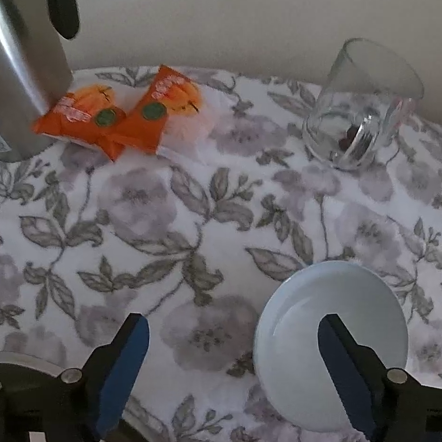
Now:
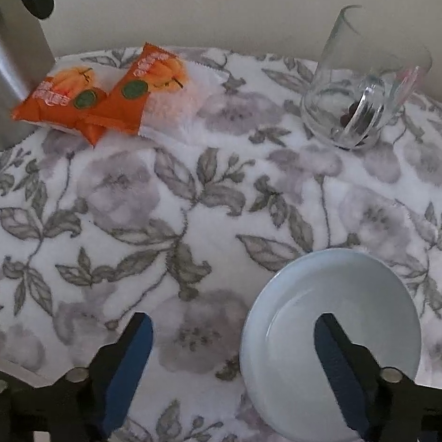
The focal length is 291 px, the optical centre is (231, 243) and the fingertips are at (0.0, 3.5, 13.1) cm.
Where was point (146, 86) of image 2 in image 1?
[164, 109]
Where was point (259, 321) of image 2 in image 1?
[268, 323]
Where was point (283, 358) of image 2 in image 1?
[290, 357]
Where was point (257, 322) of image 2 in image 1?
[266, 325]
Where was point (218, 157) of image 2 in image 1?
[229, 176]
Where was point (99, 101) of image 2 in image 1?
[119, 120]
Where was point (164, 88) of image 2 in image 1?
[181, 111]
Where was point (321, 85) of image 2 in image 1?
[323, 109]
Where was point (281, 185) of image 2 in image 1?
[285, 203]
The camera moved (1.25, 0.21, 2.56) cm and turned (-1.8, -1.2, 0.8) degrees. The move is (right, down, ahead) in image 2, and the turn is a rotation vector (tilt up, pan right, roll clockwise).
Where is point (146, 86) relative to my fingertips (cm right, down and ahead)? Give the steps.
Same point in image 1: (164, 109)
Lens distortion: too large to triangulate
Estimated depth ~ 19.7 cm
Right of the camera ~ -6.7 cm
Down from the camera ~ -12.3 cm
From the fingertips = (right, down, depth) - fingertips = (-6.7, -12.3, 19.7) - (0.0, 3.5, 13.1) = (-6.7, -15.8, 6.6) cm
Between the fingers? no
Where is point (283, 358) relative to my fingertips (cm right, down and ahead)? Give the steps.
Same point in image 1: (290, 357)
Lens distortion: too large to triangulate
Estimated depth ~ 15.5 cm
Right of the camera ~ 3.0 cm
Down from the camera ~ 6.6 cm
From the fingertips = (right, down, depth) - fingertips = (3.0, 6.6, 15.5) - (0.0, 3.5, 13.1) = (3.0, 3.1, 2.4) cm
Between the fingers? no
